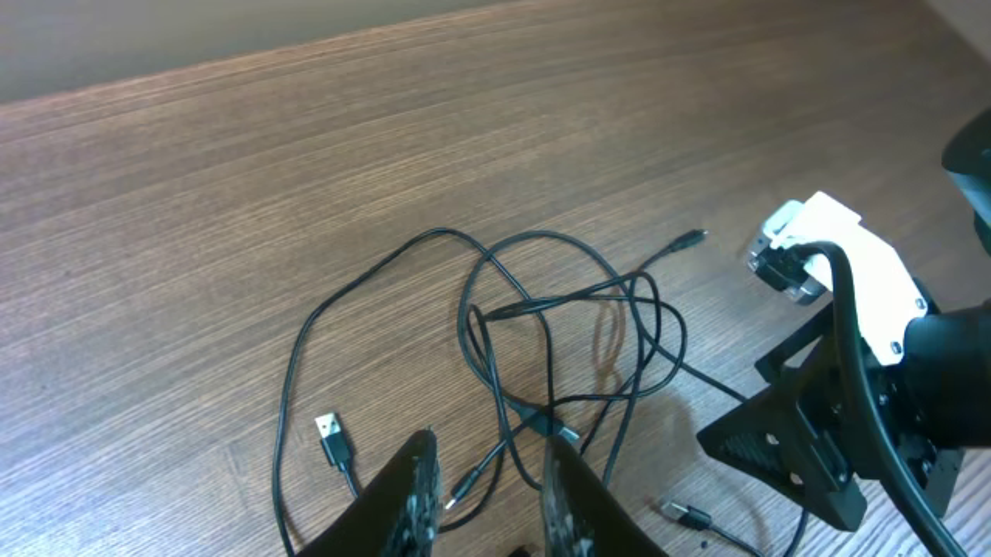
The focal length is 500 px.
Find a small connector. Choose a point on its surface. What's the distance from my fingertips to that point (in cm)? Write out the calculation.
Where the fingertips would meet: at (491, 457), depth ≈ 9.5 cm
Small connector: at (335, 443), depth ≈ 29.4 cm
Ahead = object depth − fingertip depth = 29.4 − 9.5 = 19.9 cm
Right of the fingertips ≈ -9.4 cm
Down from the fingertips ≈ 6.3 cm
Total distance = √(ahead² + right² + down²) = √(19.9² + (-9.4)² + 6.3²) = 22.9 cm
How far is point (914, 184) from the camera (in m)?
0.519
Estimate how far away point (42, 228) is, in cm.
31.3
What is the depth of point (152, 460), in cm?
27.5
